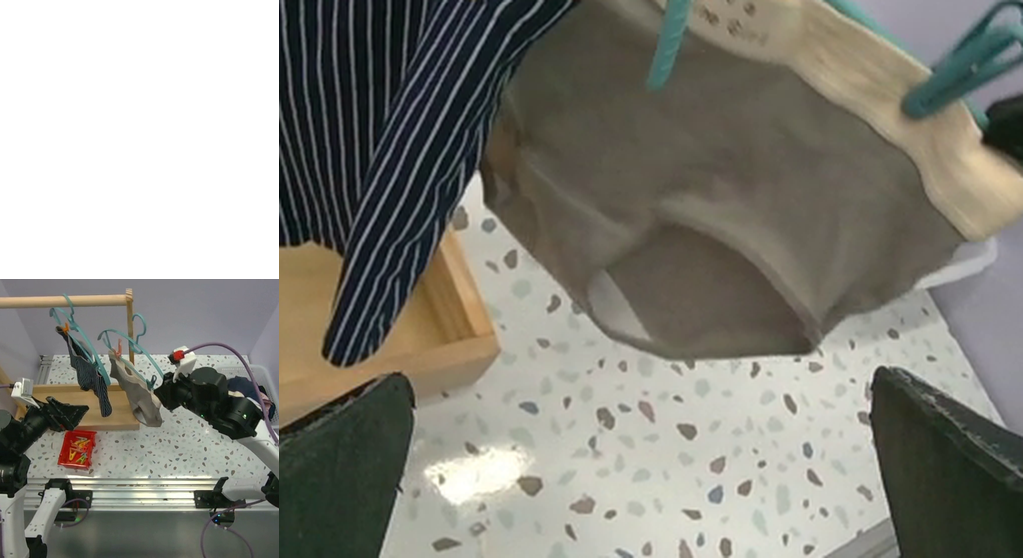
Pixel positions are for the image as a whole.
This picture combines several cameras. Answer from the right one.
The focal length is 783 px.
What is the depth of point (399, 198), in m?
0.304
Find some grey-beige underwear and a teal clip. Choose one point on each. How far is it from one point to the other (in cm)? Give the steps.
Grey-beige underwear: pixel (733, 205), depth ≈ 36.0 cm
Teal clip: pixel (972, 63), depth ≈ 29.5 cm
Offset in the image plane ≈ 10.0 cm
Depth offset = 36.0 - 29.5 = 6.5 cm
Total distance = √(offset in the image plane² + depth offset²) = √(10.0² + 6.5²) = 11.9 cm
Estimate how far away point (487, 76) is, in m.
0.259
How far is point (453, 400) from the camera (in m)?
0.557
